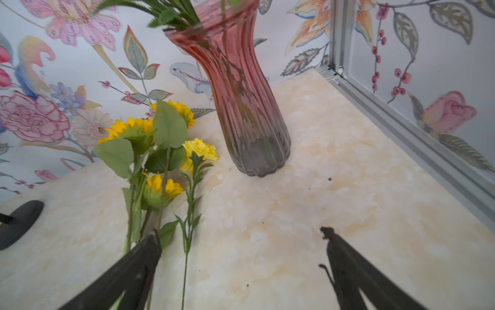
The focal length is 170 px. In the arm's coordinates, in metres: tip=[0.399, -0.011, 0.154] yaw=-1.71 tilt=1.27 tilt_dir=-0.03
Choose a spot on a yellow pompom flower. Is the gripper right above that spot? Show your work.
Yellow pompom flower: pixel (205, 150)
Going straight down, the gripper lands at: (285, 291)
Error right in the image ≈ -0.108 m
Error up in the image ≈ 0.192 m
Image right, in the arm's axes = (cos(yaw), sin(yaw)) = (cos(-1.71), sin(-1.71)) = (-0.139, -0.990)
Image up, in the arm's axes = (-sin(yaw), cos(yaw)) = (0.990, -0.139)
Move = error right · image right + error up · image up = -0.108 · (-0.139, -0.990) + 0.192 · (0.990, -0.139) = (0.205, 0.080) m
Target = tip + move = (0.399, -0.011) + (0.205, 0.080) = (0.604, 0.069) m
Length of the move = √(0.205² + 0.080²) = 0.220 m
Lined up (within 0.02 m)? 0.220 ≥ 0.02, so no
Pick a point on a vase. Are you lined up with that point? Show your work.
Vase: pixel (217, 41)
Going straight down, the gripper lands at: (285, 291)
Error right in the image ≈ -0.003 m
Error up in the image ≈ 0.140 m
Image right, in the arm's axes = (cos(yaw), sin(yaw)) = (cos(-1.71), sin(-1.71)) = (-0.139, -0.990)
Image up, in the arm's axes = (-sin(yaw), cos(yaw)) = (0.990, -0.139)
Move = error right · image right + error up · image up = -0.003 · (-0.139, -0.990) + 0.140 · (0.990, -0.139) = (0.139, -0.016) m
Target = tip + move = (0.399, -0.011) + (0.139, -0.016) = (0.538, -0.027) m
Length of the move = √(0.139² + (-0.016)²) = 0.140 m
Lined up (within 0.02 m)? 0.140 ≥ 0.02, so no
